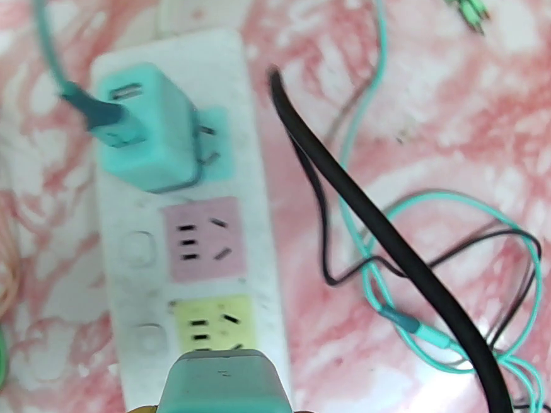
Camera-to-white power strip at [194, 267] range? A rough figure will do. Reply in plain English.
I'd estimate 18 cm.
